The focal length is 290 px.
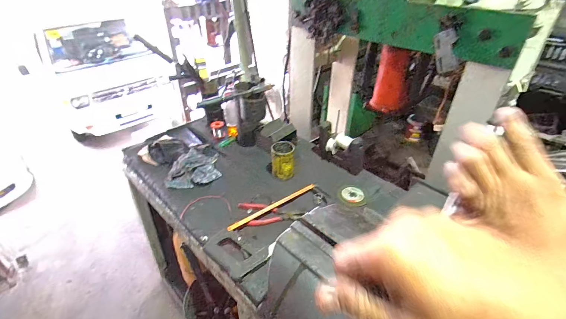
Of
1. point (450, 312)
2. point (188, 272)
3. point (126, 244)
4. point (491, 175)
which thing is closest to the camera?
point (450, 312)

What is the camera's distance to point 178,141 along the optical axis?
1.146 metres

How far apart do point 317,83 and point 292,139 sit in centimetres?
52.2

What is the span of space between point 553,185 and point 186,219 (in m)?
0.828

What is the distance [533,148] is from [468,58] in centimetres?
61.9

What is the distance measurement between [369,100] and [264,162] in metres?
0.505

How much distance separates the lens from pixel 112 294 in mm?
1597

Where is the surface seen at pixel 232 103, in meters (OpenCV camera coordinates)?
(-0.204, -0.226, 1.168)

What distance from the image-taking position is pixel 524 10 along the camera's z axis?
2.457 ft

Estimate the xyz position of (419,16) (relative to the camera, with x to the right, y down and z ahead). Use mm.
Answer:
(383, -401, 821)

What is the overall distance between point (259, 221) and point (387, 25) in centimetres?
71.3

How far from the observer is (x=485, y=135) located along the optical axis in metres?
0.288

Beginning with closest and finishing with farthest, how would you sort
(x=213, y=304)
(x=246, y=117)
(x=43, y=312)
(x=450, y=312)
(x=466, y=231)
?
(x=450, y=312)
(x=466, y=231)
(x=246, y=117)
(x=213, y=304)
(x=43, y=312)

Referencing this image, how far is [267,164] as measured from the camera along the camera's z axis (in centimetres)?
107.9

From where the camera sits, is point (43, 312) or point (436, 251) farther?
point (43, 312)

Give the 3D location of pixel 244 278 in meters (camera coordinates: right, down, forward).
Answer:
(-0.091, 0.281, 0.692)

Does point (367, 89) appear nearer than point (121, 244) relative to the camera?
Yes

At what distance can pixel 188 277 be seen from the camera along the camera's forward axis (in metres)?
1.308

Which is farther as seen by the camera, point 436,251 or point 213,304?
point 213,304

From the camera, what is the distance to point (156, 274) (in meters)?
1.691

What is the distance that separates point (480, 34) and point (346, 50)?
76.3cm

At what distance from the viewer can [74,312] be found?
1.501m

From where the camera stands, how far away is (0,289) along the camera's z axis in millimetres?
1495
